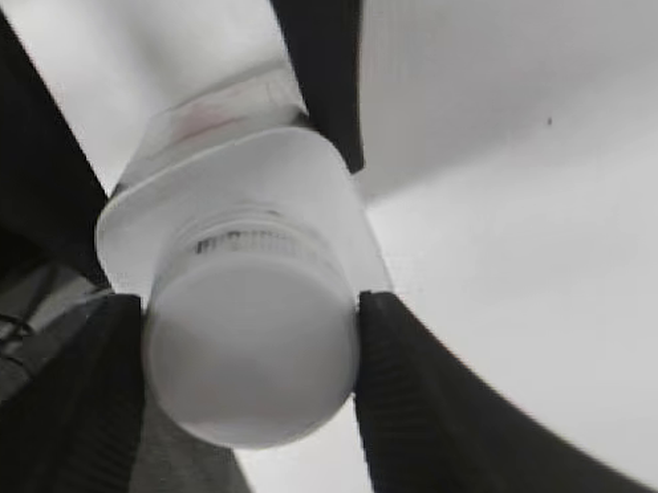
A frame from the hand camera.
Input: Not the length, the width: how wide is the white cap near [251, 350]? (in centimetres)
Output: 3.6 cm
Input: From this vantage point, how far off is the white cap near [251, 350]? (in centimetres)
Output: 11.4 cm
